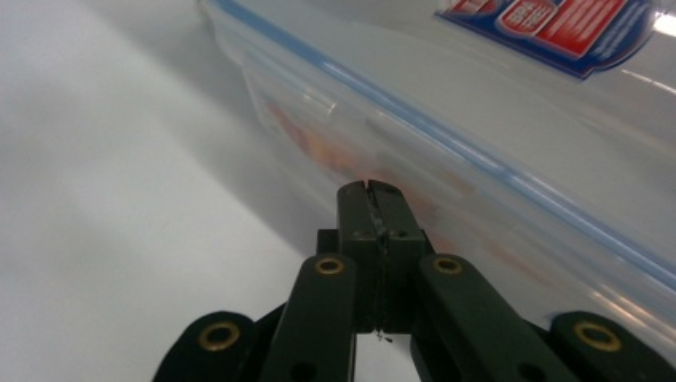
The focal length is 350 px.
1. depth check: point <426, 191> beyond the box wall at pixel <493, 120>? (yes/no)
no
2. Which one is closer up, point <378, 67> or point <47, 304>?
point <47, 304>
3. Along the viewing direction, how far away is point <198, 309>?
14.2 centimetres
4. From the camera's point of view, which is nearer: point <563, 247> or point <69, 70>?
point <563, 247>
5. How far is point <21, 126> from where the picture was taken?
19.2 centimetres
